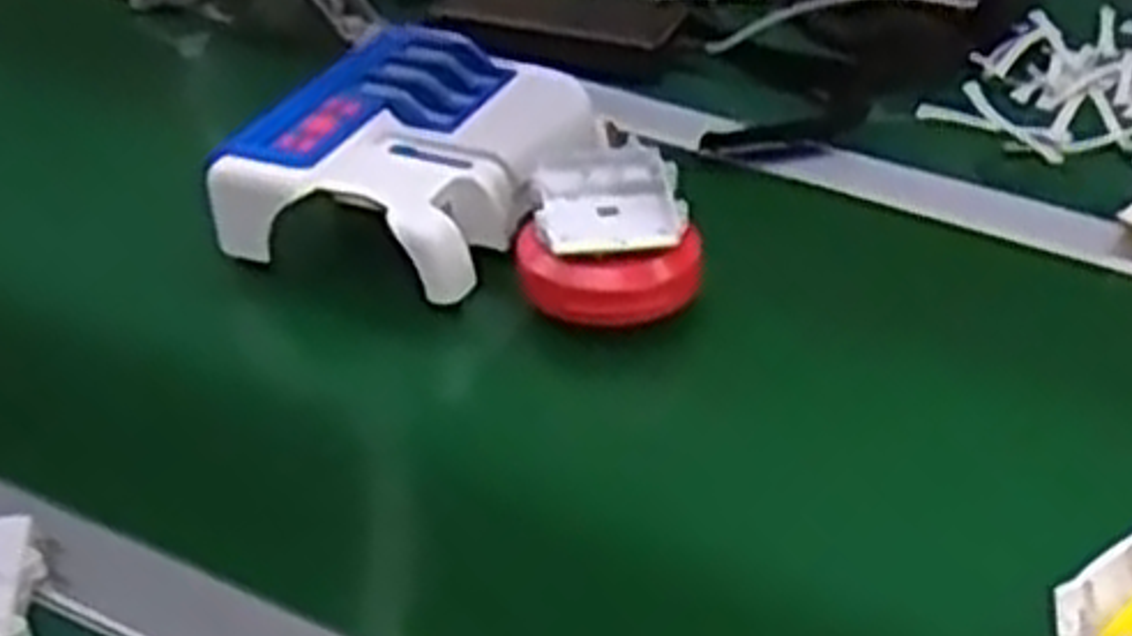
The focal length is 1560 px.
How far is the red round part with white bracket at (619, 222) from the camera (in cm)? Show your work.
Edges: (626, 140), (626, 329)
True size ≈ 9.4 cm
Size in pixels = 329 - 140 = 189 px
Distance from the camera = focal length * true size / size in pixels = 1560 * 9.4 / 189 = 77.6 cm
